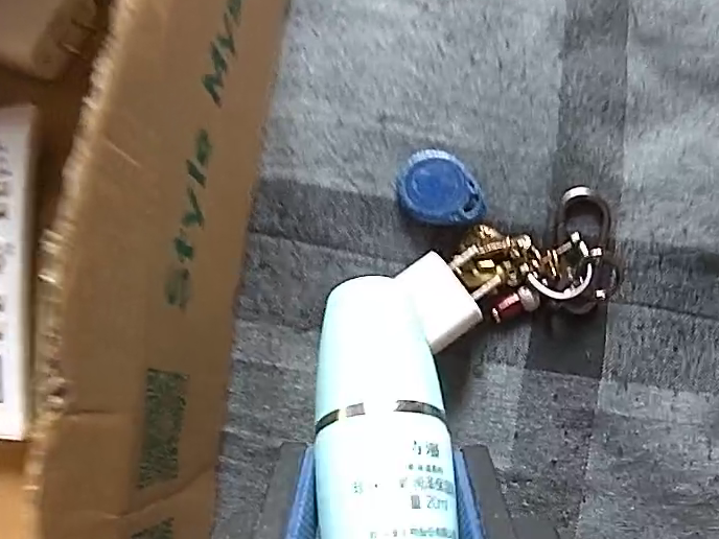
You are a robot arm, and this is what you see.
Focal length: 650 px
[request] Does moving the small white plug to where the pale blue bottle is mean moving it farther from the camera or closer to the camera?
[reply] Closer.
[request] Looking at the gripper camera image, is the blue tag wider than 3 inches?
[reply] No.
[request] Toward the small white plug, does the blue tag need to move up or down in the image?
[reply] Down.
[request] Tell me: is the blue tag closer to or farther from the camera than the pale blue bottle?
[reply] Farther.
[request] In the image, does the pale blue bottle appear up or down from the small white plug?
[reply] Down.
